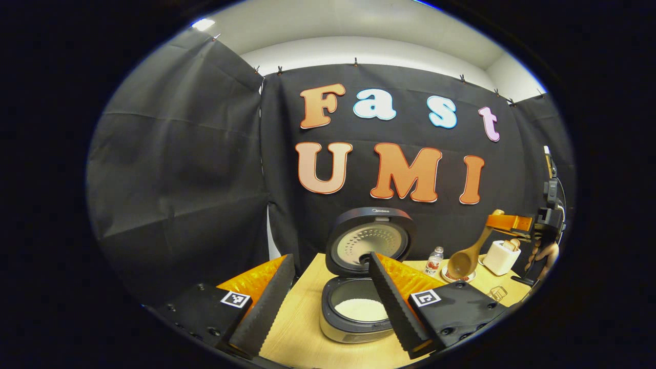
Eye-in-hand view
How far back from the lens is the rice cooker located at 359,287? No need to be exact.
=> Depth: 15 in.
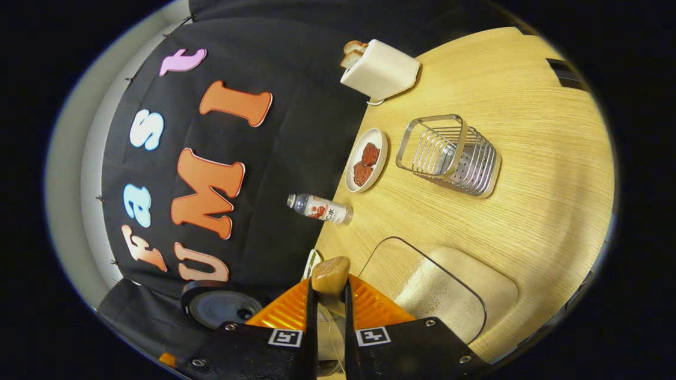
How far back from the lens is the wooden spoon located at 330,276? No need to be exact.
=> Depth: 4 in.
